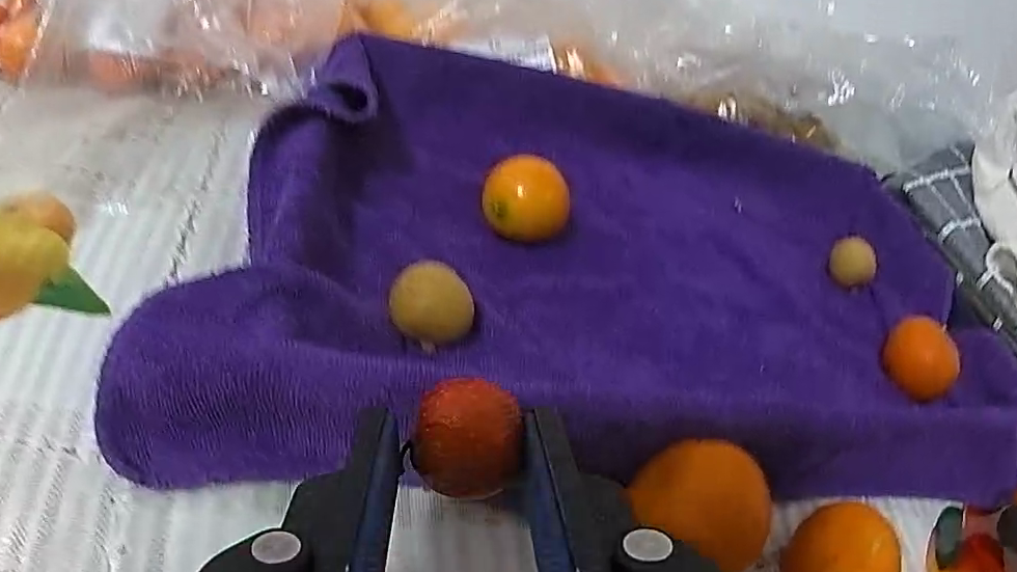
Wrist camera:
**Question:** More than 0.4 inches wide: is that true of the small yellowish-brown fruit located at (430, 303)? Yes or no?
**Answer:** yes

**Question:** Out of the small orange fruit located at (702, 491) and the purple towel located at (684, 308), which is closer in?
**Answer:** the small orange fruit

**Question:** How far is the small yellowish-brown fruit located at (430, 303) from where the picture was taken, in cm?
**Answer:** 19.0 centimetres

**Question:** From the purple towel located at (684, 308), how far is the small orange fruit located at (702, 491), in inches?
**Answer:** 4.5 inches

